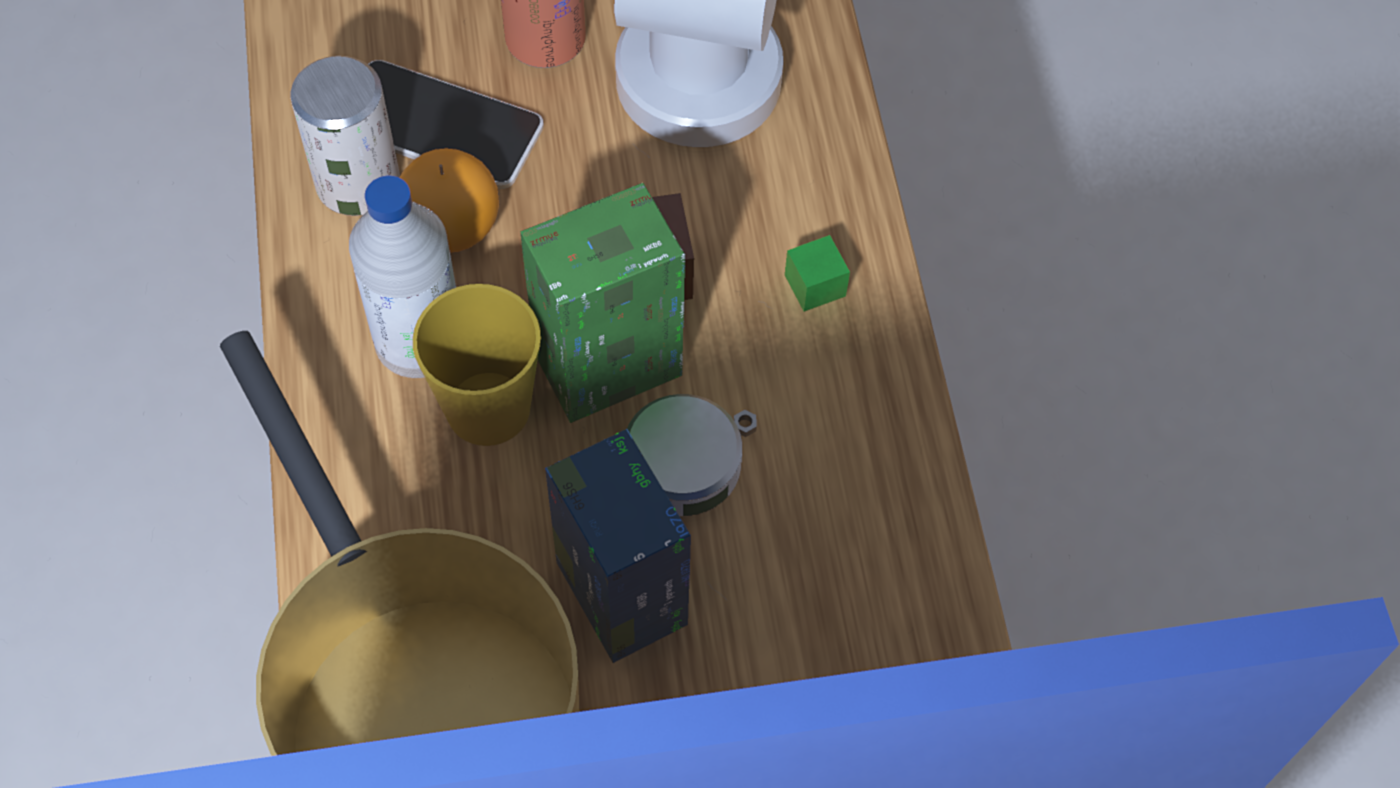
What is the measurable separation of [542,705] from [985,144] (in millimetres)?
1178

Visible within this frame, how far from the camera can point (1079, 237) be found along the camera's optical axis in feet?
7.276

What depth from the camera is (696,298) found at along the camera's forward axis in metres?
1.469

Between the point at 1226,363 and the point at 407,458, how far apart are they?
42.97 inches

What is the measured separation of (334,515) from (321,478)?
27 mm

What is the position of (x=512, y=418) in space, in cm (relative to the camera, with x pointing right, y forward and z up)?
(-13.3, 137.4, -1.7)

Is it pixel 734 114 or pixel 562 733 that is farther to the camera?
pixel 734 114

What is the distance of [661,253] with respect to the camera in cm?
128.6

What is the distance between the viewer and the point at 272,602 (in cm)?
198.8

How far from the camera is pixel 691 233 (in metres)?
1.497

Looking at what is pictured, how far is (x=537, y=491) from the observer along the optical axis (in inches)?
54.73

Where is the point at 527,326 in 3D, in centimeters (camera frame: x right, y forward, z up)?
(-12.1, 135.5, 4.7)

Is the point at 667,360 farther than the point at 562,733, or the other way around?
the point at 667,360

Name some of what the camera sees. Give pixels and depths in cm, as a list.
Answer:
- box (620,544): 120.4 cm
- pot (397,619): 133.8 cm

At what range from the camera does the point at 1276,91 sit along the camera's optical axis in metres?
2.322

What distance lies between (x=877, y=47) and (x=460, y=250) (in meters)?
1.014

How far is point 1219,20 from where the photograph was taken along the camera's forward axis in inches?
93.36

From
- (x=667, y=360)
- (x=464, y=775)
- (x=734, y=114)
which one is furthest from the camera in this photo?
(x=734, y=114)
